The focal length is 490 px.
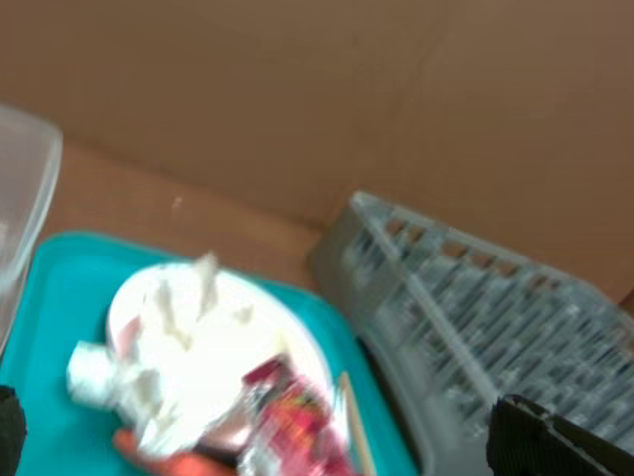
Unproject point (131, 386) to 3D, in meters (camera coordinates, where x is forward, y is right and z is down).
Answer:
(0.277, -0.109, 0.088)

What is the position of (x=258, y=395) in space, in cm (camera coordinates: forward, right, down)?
(28.0, -3.4, 9.1)

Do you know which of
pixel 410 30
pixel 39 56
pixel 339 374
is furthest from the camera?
pixel 410 30

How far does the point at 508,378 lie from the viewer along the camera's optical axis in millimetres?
597

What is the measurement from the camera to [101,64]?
1.703ft

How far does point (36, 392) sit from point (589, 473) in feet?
0.979

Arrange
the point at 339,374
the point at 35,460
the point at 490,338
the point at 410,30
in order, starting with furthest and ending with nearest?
1. the point at 490,338
2. the point at 410,30
3. the point at 339,374
4. the point at 35,460

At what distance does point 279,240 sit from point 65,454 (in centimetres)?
40.0

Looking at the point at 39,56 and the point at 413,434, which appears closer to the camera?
the point at 413,434

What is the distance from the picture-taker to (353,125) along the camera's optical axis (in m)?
0.647

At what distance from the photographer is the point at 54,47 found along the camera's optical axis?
0.496 meters

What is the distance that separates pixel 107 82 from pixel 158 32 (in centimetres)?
8.1

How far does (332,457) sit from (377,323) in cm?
19.6

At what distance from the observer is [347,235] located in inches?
22.66

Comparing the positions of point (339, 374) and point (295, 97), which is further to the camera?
point (295, 97)

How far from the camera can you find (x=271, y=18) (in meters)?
0.545

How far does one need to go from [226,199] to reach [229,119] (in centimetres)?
10.6

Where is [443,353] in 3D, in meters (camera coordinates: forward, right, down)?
(0.418, 0.102, 0.095)

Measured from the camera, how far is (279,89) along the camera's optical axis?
1.944ft

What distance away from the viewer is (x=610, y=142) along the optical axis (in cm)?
78.5

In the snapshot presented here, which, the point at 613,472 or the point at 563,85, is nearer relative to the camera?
the point at 613,472

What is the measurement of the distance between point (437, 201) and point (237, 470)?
55.1 cm

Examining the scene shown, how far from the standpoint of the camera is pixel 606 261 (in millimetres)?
943
